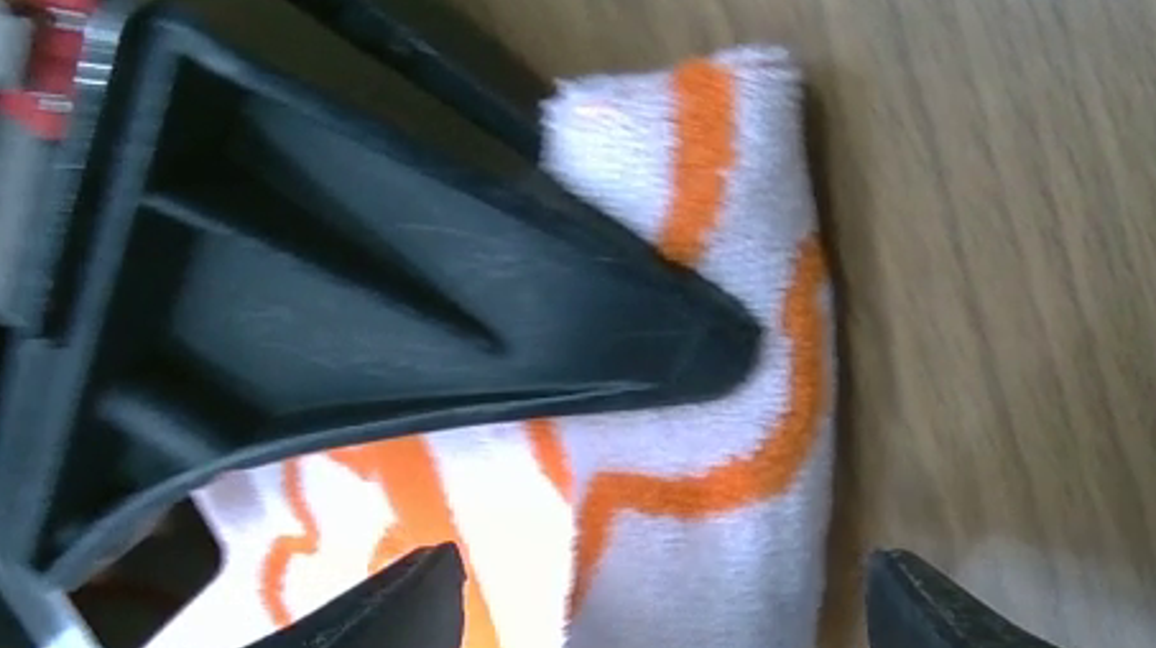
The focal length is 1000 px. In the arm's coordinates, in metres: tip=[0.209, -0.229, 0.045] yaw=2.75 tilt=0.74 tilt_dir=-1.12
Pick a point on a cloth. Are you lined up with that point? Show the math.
Cloth: at (639, 544)
Where the gripper would land if lowered straight down: (662, 564)
Gap right in the picture ≈ 0.000 m
Gap up in the picture ≈ 0.007 m
Picture right, in the arm's axes = (cos(yaw), sin(yaw)) = (cos(2.75), sin(2.75)) = (-0.924, 0.382)
Picture up, in the arm's axes = (-sin(yaw), cos(yaw)) = (-0.382, -0.924)
Move = gap right × picture right + gap up × picture up = 0.000 × (-0.924, 0.382) + 0.007 × (-0.382, -0.924) = (-0.003, -0.006) m
New position = tip + move = (0.209, -0.229) + (-0.003, -0.006) = (0.206, -0.235) m
Length of the move = √((-0.003)² + (-0.006)²) = 0.007 m
Lined up (within 0.02 m)? 0.007 < 0.02, so yes
